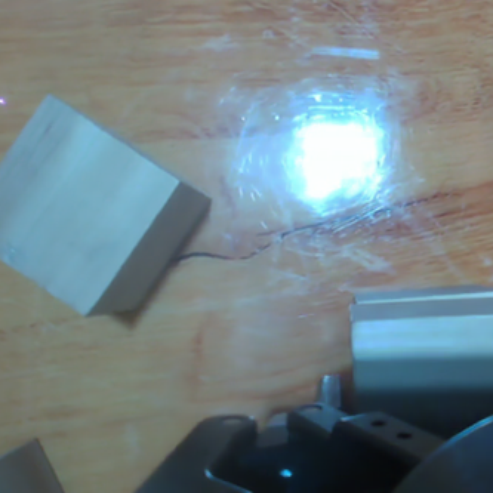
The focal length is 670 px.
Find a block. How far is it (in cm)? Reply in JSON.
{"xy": [83, 213], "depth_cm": 24.6}
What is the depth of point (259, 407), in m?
0.301
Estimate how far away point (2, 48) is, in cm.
30.6
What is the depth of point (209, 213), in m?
0.304
